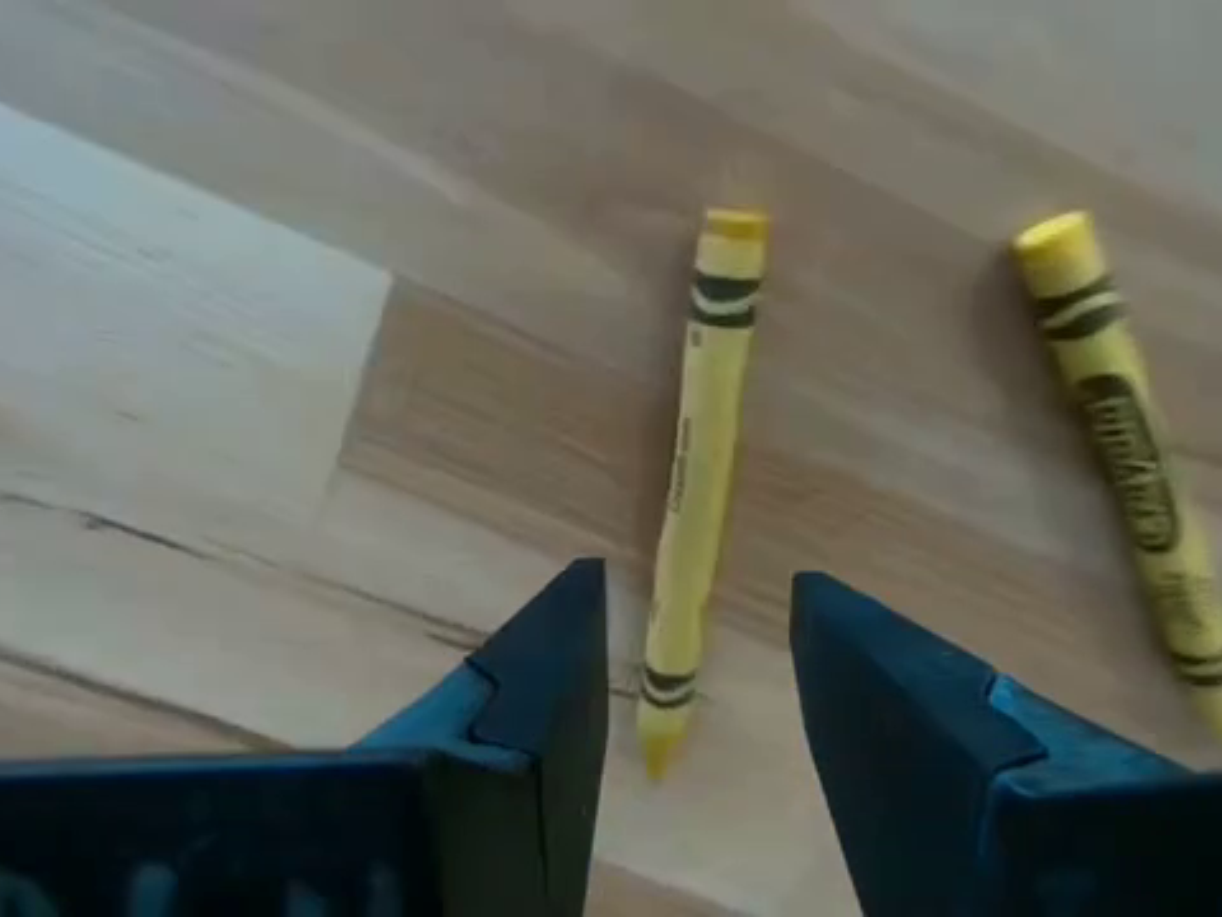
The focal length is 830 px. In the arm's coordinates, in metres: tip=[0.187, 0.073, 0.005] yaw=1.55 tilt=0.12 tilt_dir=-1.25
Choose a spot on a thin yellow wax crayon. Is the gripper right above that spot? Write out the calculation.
Thin yellow wax crayon: pixel (691, 485)
Where the gripper would land: (722, 547)
Error right in the image ≈ -0.004 m
Error up in the image ≈ 0.010 m
Image right, in the arm's axes = (cos(yaw), sin(yaw)) = (cos(1.55), sin(1.55)) = (0.021, 1.000)
Image up, in the arm's axes = (-sin(yaw), cos(yaw)) = (-1.000, 0.021)
Move = error right × image right + error up × image up = -0.004 × (0.021, 1.000) + 0.010 × (-1.000, 0.021) = (-0.010, -0.004) m
Goal = tip + move = (0.187, 0.073) + (-0.010, -0.004) = (0.177, 0.069) m
Length of the move = √((-0.010)² + (-0.004)²) = 0.011 m
Lined up (within 0.02 m)? 0.011 < 0.02, so yes
